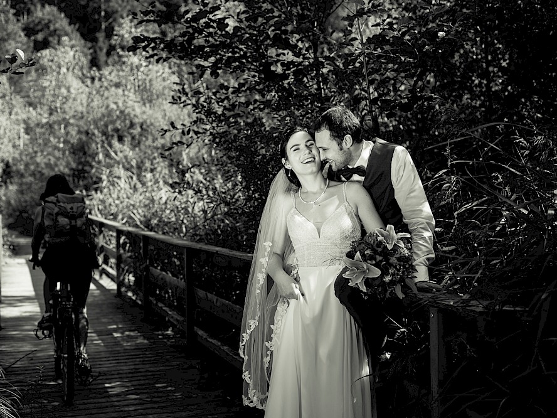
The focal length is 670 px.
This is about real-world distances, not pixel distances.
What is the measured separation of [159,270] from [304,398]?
4701 millimetres

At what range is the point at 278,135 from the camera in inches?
194

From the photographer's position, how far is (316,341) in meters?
3.40

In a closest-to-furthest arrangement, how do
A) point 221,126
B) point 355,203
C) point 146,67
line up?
point 355,203 → point 221,126 → point 146,67

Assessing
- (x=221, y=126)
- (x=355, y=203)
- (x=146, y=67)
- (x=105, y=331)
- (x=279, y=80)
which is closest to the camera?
(x=355, y=203)

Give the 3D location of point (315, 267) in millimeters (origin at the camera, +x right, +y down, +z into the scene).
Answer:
(188, 301, 3460)

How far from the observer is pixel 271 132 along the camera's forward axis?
4.61 metres

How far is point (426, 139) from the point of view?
440cm

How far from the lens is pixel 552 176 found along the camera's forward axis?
2592 mm

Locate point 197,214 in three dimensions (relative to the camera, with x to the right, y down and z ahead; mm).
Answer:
(-1034, 76, 8634)

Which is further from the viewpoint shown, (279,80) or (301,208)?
(279,80)

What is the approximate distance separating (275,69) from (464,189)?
2.29 meters

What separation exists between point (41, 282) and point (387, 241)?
1069 cm

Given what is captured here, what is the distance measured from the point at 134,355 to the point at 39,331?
1.86 m

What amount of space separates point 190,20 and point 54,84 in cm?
2268

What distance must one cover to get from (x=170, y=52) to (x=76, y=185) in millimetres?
16573

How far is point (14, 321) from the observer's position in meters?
8.35

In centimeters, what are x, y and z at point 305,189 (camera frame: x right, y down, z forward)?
(14, -10, 357)

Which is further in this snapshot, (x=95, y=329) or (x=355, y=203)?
(x=95, y=329)

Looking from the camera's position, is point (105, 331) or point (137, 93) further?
point (137, 93)

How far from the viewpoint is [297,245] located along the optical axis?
3.53 m

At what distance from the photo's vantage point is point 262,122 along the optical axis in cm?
529

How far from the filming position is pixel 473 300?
2.56 m
